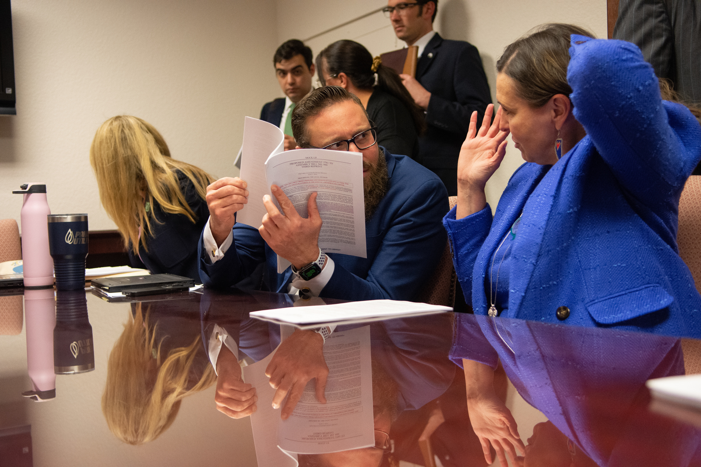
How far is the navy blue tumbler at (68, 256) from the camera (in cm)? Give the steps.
Edge pixels: (67, 214), (69, 290)
True size ≈ 19.5 cm
Apparent size = √((69 − 67)² + (290 − 214)²) = 76 px
Focal length ≈ 570 px
Distance from the camera = focal length × true size / apparent size = 570 × 19.5 / 76 = 146.2 cm
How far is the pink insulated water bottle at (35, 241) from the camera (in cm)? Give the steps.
Edge pixels: (29, 182), (42, 286)
True size ≈ 27.3 cm
Apparent size = √((42 − 29)² + (286 − 182)²) = 105 px
Distance from the camera = focal length × true size / apparent size = 570 × 27.3 / 105 = 148.2 cm
